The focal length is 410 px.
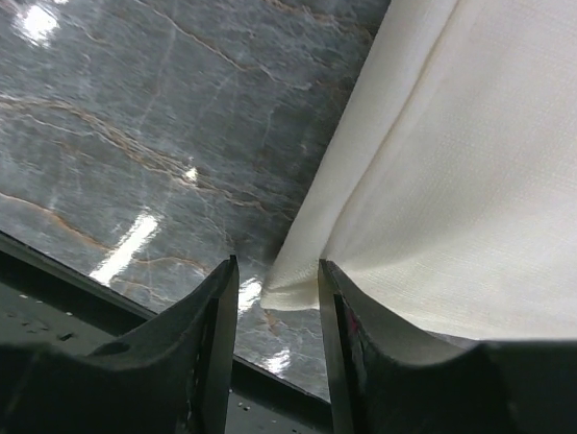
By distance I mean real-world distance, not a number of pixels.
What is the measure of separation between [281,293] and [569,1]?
5.17 inches

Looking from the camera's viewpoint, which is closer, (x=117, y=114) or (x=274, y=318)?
(x=117, y=114)

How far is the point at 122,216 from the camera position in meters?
0.142

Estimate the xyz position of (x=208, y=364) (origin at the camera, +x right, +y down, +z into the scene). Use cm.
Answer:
(-1.7, 3.2, 8.8)

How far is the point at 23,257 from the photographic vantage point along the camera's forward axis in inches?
6.01

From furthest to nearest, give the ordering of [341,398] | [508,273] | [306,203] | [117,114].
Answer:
[508,273] > [306,203] > [117,114] > [341,398]

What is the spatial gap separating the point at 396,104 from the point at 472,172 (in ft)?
0.125

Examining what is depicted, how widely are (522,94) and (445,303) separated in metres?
0.089

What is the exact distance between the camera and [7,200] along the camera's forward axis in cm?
13.6

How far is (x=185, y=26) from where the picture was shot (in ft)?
0.351

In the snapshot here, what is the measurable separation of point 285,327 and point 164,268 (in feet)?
0.197

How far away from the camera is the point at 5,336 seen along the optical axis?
0.573 feet

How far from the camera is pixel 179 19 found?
10.6 cm

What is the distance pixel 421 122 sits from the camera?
0.126 metres

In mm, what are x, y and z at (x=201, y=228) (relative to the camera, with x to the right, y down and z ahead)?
(-31, 4, 147)

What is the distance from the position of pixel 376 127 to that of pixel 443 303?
0.287 feet

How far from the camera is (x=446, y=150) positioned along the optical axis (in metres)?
0.132

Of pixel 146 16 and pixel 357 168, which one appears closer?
pixel 146 16

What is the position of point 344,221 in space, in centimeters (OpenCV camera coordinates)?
(2.0, 0.2, 14.6)

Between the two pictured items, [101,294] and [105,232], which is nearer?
[105,232]

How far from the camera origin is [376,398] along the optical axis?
61 millimetres

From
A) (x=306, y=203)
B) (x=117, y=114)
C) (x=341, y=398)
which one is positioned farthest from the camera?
(x=306, y=203)

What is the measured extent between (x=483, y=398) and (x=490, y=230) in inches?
5.09
